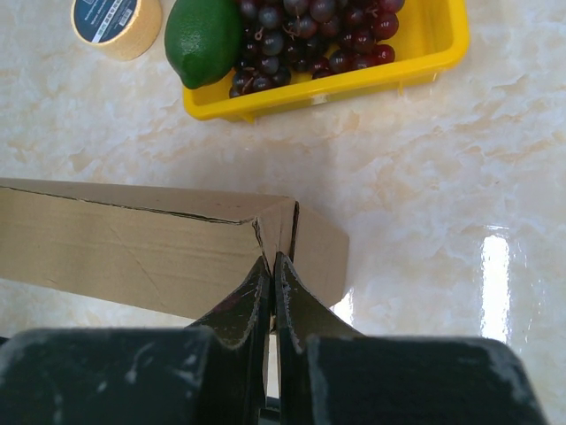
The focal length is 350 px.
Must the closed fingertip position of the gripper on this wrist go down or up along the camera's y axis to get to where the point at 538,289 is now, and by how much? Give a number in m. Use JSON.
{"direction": "down", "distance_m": 0.041}

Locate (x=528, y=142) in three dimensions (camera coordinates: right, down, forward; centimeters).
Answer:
(20.9, -6.2, 29.2)

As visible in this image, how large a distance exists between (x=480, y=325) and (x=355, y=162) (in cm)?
18.0

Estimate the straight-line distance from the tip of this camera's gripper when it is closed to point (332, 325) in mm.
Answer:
73

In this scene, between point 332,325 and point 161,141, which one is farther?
point 161,141

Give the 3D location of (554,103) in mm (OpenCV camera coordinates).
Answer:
(228, -94, 288)

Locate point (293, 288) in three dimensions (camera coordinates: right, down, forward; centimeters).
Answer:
(0.3, 2.2, 10.5)

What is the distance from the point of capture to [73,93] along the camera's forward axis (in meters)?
0.462

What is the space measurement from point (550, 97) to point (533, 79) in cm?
2.1

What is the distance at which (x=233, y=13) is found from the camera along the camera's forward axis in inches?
11.23

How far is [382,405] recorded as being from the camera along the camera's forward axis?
0.030 meters

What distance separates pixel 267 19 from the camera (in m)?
0.281

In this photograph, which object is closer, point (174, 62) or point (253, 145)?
point (174, 62)

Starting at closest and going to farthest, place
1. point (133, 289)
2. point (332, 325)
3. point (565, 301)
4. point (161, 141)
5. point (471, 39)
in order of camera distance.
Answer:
point (332, 325) → point (133, 289) → point (565, 301) → point (471, 39) → point (161, 141)

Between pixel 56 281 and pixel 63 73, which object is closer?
pixel 56 281

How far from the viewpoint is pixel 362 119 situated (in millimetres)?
338

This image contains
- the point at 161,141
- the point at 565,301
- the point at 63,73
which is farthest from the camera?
the point at 63,73

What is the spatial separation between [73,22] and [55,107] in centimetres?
11.8

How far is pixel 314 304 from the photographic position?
0.093m

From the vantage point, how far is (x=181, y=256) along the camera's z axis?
0.584ft

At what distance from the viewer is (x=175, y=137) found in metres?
0.405

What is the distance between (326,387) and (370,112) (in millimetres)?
336

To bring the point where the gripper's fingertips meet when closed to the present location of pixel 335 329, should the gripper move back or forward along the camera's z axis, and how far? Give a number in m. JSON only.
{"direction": "back", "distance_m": 0.074}

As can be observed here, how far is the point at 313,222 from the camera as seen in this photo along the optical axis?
22.0cm

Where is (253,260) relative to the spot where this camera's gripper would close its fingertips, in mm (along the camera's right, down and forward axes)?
(-10, 1, 13)

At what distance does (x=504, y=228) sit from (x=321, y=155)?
176 mm

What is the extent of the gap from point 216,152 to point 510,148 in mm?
286
